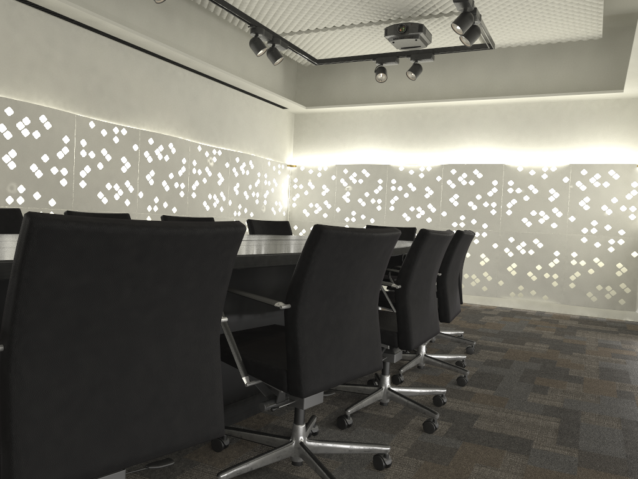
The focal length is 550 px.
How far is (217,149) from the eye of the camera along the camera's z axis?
5.21 meters

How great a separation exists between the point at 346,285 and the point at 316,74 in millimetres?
5324

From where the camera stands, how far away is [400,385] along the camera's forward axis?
8.69ft

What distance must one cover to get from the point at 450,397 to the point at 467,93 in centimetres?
397

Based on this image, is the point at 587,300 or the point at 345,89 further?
the point at 345,89

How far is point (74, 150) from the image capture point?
3771 mm

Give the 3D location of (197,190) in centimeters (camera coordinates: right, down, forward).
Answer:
(-109, -44, 495)

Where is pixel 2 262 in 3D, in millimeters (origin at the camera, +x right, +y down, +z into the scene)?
(-619, 46, 1082)

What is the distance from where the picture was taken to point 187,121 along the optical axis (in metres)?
4.88

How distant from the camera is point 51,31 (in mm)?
3630

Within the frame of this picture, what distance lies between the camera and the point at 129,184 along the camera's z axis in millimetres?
4311

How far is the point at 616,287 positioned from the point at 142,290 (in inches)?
196

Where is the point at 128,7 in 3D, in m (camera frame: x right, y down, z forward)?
(-1.45, -1.76, 4.20)

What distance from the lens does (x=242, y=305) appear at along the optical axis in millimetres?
2048

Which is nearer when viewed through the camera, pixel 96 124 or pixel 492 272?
pixel 96 124

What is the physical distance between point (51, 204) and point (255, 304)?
2.28m

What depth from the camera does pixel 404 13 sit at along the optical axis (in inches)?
178

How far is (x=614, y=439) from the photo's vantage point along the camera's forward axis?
208 centimetres

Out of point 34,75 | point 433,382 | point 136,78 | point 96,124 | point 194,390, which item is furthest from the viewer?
point 136,78

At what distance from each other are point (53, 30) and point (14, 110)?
671mm

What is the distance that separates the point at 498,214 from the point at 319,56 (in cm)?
246

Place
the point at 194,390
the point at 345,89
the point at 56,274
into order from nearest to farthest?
the point at 56,274 < the point at 194,390 < the point at 345,89

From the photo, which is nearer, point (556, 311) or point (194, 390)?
point (194, 390)
